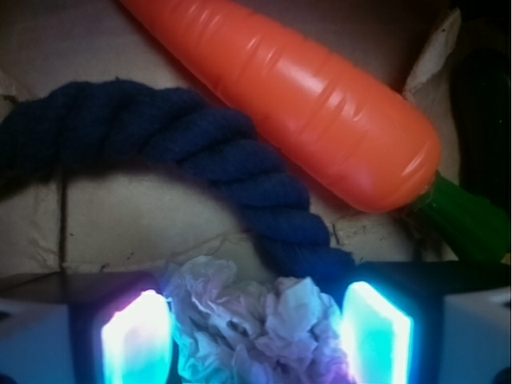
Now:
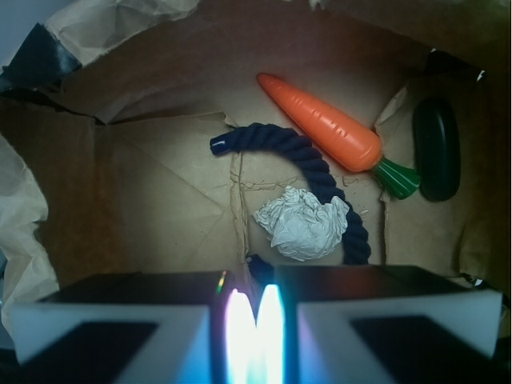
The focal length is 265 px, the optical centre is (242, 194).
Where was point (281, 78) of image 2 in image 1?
out of view
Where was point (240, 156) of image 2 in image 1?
[57, 192]
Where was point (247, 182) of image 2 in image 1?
[84, 264]
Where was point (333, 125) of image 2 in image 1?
[317, 84]
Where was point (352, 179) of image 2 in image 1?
[354, 228]
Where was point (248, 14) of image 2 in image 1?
out of view
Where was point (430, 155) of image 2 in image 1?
[505, 163]
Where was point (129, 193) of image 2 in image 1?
out of view
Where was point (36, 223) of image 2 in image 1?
out of view
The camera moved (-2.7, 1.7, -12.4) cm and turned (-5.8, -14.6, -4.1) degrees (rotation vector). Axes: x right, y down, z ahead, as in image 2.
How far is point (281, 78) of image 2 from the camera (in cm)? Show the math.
In image 1: out of view, so can't triangulate
Estimated depth: about 18.7 cm
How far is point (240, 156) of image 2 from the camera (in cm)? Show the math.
In image 1: (57, 192)
Lens distortion: too large to triangulate
Estimated depth: about 19.6 cm
